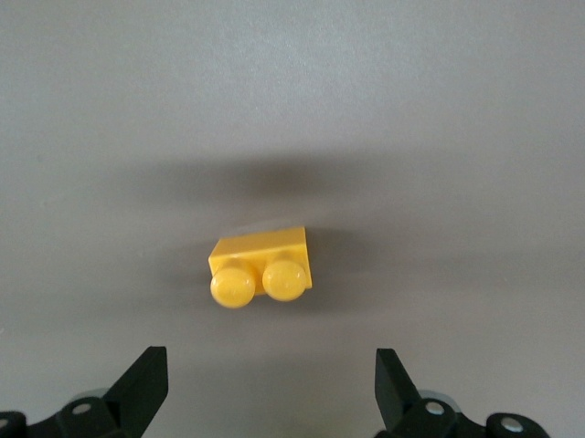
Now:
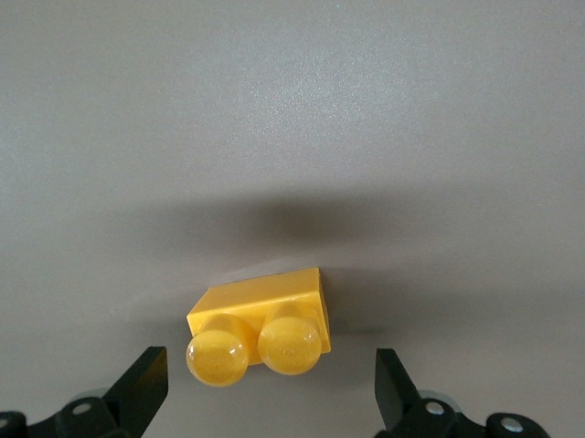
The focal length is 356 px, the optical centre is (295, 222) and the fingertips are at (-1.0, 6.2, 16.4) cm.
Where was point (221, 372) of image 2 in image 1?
[236, 297]
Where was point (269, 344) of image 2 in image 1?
[270, 279]
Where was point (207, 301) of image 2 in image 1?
[221, 248]
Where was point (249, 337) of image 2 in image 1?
[255, 274]
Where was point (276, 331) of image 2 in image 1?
[274, 270]
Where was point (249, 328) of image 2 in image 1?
[255, 268]
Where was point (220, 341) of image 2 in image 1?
[235, 276]
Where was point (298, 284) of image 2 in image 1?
[290, 238]
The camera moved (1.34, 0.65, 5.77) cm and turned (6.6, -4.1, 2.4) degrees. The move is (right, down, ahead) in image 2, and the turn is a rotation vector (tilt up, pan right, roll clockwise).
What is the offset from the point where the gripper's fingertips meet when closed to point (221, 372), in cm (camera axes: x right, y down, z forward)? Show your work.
In image 1: (236, 297)
Lens distortion: small
Without the rotation = (236, 297) rotated by (-6.6, 4.1, -2.4) degrees = (265, 342)
Disparity in x = 265 − 221 = 44 px
Pixels from centre = 265 − 295 = -30 px
Depth = (focal length × move right − pixels from centre × move ahead) / disparity = (356 × 1.34 − (-30) × 5.77) / 44 = (477.04 − (-173.1)) / 44 = 650.14 / 44 = 14.8 cm
Right of the camera = (x − centre x) × depth / focal length = (221 − 295) × 14.8 / 356 = -3.1 cm
Down from the camera = (y − centre y) × depth / focal length = (372 − 222) × 14.8 / 356 = 6.2 cm
From the fingertips = (right, down, depth) − fingertips = (-3.1, 6.2, 14.8) − (-1.0, 6.2, 16.4) = (-2.1, 0.0, -1.6) cm
Would the fingertips close on that exact spot? maybe
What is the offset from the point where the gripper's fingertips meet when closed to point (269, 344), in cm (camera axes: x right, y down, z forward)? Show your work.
In image 1: (270, 279)
Lens distortion: small
Without the rotation = (270, 279) rotated by (-6.6, 4.1, -2.4) degrees = (299, 322)
Disparity in x = 299 − 269 = 30 px
Pixels from centre = 299 − 295 = 4 px
Depth = (focal length × move right − pixels from centre × move ahead) / disparity = (356 × 1.34 − 4 × 5.77) / 30 = (477.04 − 23.08) / 30 = 453.96 / 30 = 15.1 cm
Right of the camera = (x − centre x) × depth / focal length = (269 − 295) × 15.1 / 356 = -1.1 cm
Down from the camera = (y − centre y) × depth / focal length = (344 − 222) × 15.1 / 356 = 5.2 cm
From the fingertips = (right, down, depth) − fingertips = (-1.1, 5.2, 15.1) − (-1.0, 6.2, 16.4) = (-0.1, -1.0, -1.3) cm
Would the fingertips close on that exact spot? maybe
